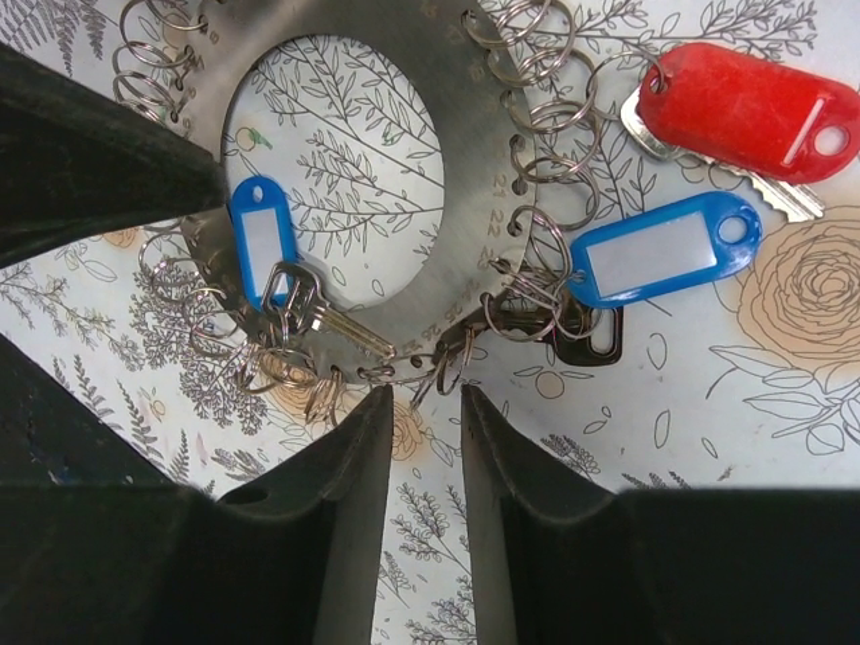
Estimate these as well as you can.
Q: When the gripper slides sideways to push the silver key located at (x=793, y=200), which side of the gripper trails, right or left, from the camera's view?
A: left
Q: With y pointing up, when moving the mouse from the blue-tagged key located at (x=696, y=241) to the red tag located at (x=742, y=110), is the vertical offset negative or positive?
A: positive
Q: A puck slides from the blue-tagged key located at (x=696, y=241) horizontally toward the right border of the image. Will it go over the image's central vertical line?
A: no
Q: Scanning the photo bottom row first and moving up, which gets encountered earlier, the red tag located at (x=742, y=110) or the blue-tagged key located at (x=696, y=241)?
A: the blue-tagged key
